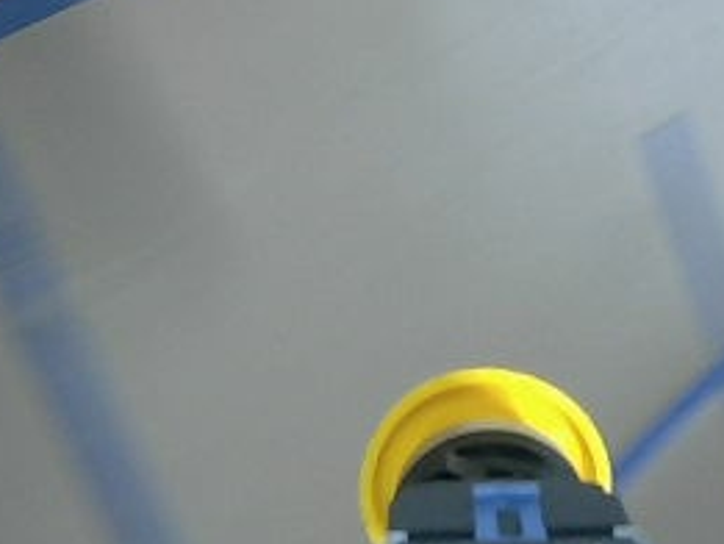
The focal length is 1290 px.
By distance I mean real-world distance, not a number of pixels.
**Question:** Give an estimate of the distance between the point at (309, 45) and the point at (478, 295). Tell me briefly.
**Answer:** Around 11.6 centimetres.

**Question:** Verify: the point at (309, 45) has smaller depth from the camera than the point at (409, 492). Yes or no?
**Answer:** No.

**Question:** Does the point at (478, 295) sit beyond the 20 centimetres mark from the camera? Yes or no?
**Answer:** Yes.

**Question:** Which object lies further away from the lens, the point at (633, 420) or the point at (126, 392)? Answer in a sentence.
**Answer:** The point at (633, 420) is farther.

**Question:** Is the point at (203, 115) at less than 21 centimetres from the camera? Yes or no?
**Answer:** No.

**Question:** What is the depth value of the point at (234, 520)? Answer in a sentence.
**Answer:** I'd say 41.5 centimetres.

